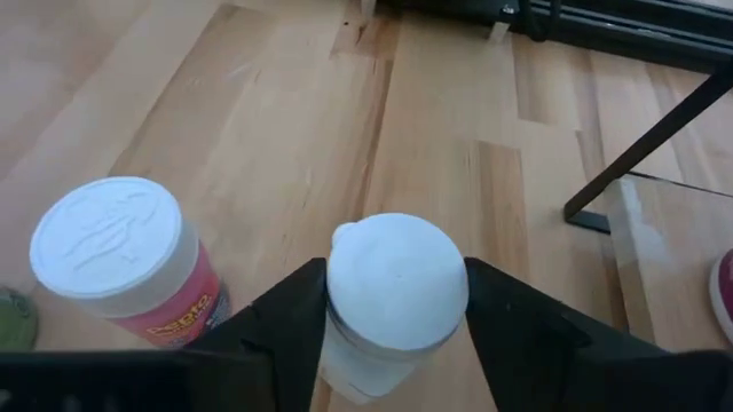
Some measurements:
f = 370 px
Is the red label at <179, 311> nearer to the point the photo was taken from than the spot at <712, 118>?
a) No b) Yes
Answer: b
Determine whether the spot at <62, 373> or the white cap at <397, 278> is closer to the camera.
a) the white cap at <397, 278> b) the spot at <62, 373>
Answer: b
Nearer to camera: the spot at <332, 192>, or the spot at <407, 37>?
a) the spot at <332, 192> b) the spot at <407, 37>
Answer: a
